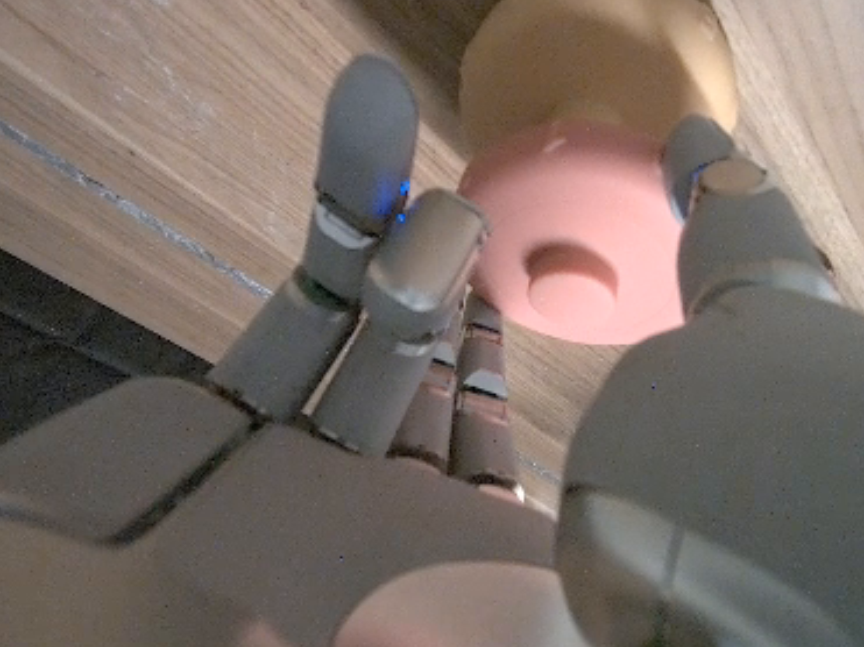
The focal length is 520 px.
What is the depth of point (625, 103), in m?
0.144
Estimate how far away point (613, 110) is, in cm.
14.5
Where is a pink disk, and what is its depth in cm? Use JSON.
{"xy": [578, 247], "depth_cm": 13.4}
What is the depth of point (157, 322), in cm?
54.5
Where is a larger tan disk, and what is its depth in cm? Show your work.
Position in the image: (592, 57)
Edges: (461, 60), (729, 46)
Size in the image = √((729 - 461)² + (60 - 46)²) = 268 px
Real size ≈ 7.8 cm
Distance from the camera = focal length · real size / size in the image = 520 · 7.8 / 268 = 15.1 cm
